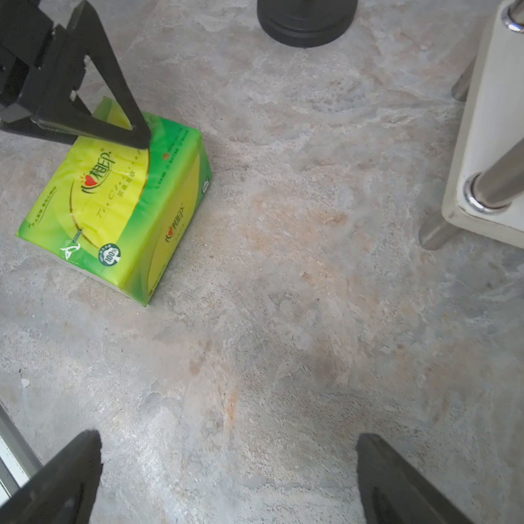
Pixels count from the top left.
[request] If the robot turns its camera a little to the right, does the green pack move toward the middle of the view?
[reply] No.
[request] From which side should air be blown at the green pack to move it away from the photo's middle, left or right?
[reply] Right.
